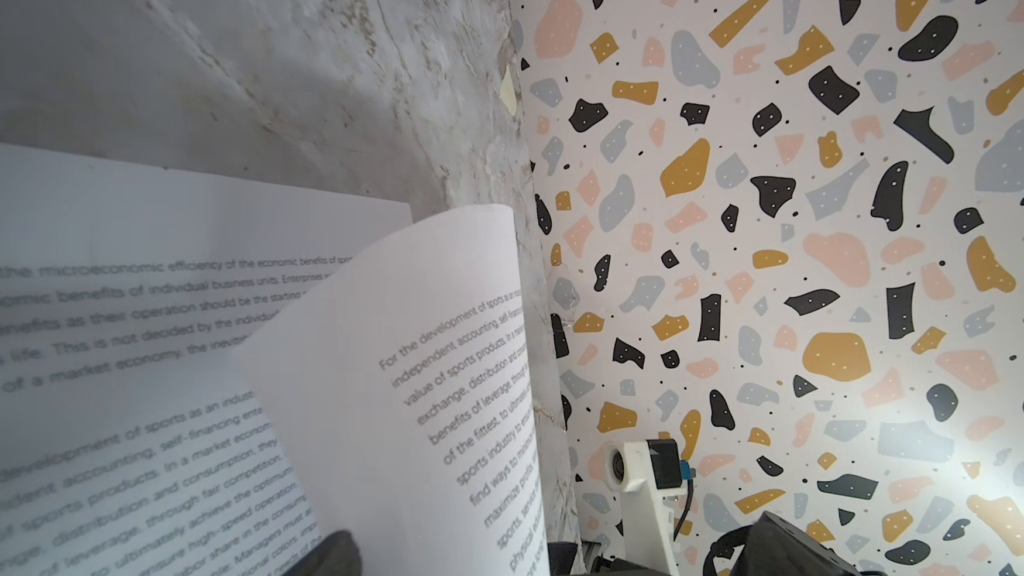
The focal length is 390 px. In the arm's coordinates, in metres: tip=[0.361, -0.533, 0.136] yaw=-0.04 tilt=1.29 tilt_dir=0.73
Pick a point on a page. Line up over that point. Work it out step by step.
Page: pixel (158, 517)
Spot straight below the gripper: (228, 526)
Offset right in the image ≈ -0.020 m
Offset up in the image ≈ 0.005 m
Image right, in the arm's axes = (cos(yaw), sin(yaw)) = (cos(-0.04), sin(-0.04)) = (0.999, -0.040)
Image up, in the arm's axes = (-sin(yaw), cos(yaw)) = (0.040, 0.999)
Move = offset right · image right + offset up · image up = -0.020 · (0.999, -0.040) + 0.005 · (0.040, 0.999) = (-0.020, 0.006) m
New position = tip + move = (0.361, -0.533) + (-0.020, 0.006) = (0.341, -0.527) m
Distance to move = √((-0.020)² + 0.006²) = 0.021 m
Lined up before moving (within 0.02 m)? 0.021 ≥ 0.02, so no
